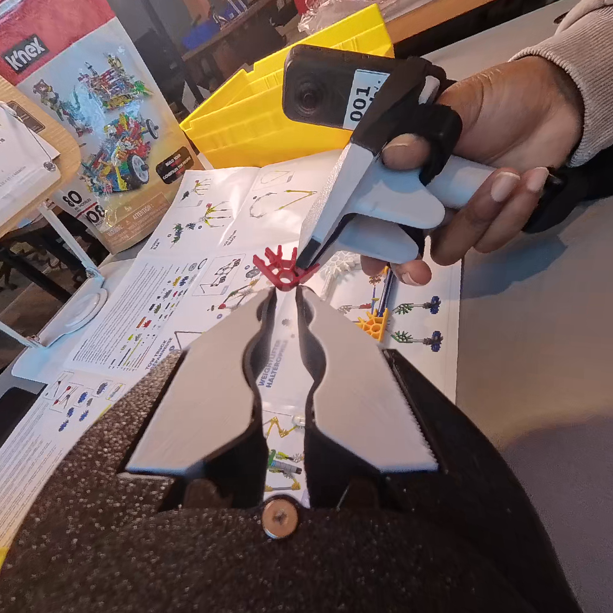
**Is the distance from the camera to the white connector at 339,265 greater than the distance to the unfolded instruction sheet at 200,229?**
no

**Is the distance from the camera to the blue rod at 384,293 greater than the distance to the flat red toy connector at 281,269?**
yes

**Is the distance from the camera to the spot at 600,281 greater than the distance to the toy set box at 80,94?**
no

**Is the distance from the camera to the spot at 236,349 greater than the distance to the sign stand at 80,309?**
no

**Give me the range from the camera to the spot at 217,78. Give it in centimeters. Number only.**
288.4

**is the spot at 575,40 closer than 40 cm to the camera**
yes

